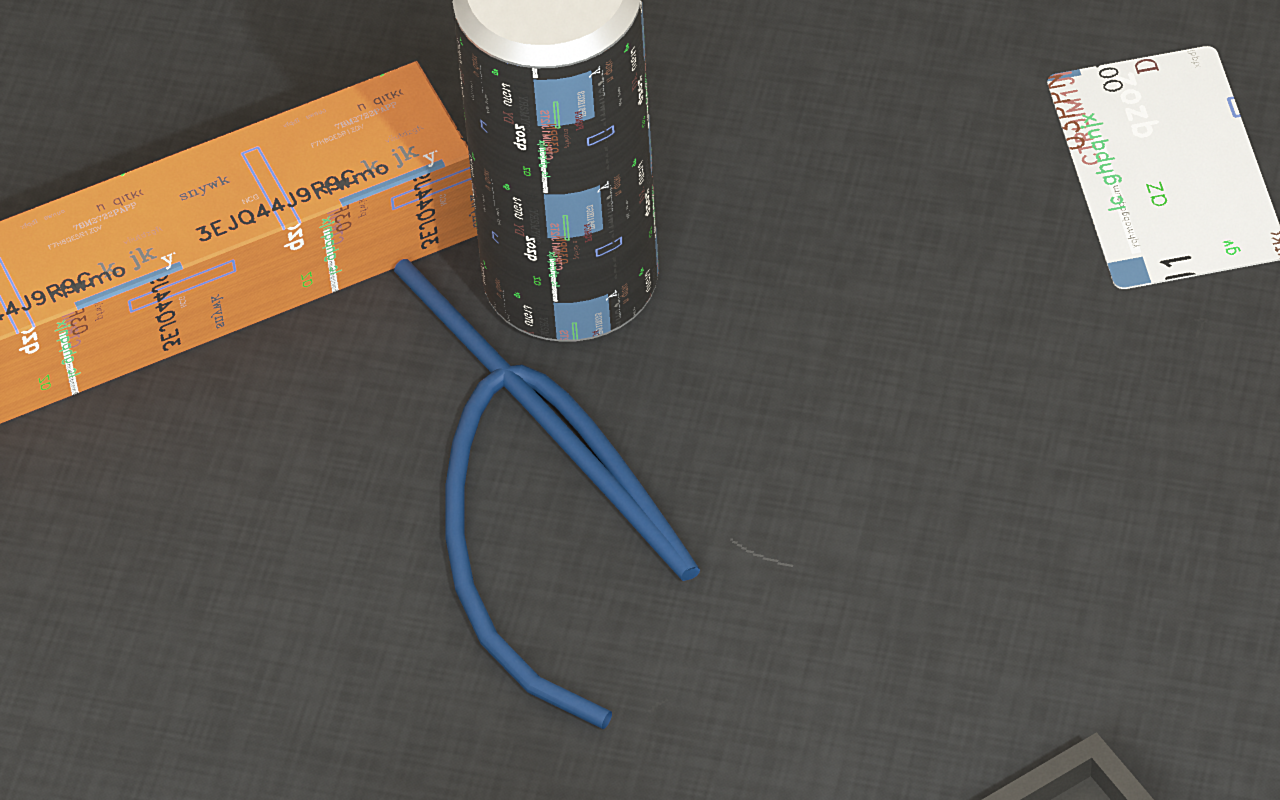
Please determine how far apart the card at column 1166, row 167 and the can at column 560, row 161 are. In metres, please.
0.21 m
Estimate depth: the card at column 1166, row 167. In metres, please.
1.54 m
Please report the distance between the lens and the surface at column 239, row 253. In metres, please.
1.49 m
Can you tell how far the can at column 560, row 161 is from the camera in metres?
1.43 m
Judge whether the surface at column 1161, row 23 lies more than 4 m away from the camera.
Nope
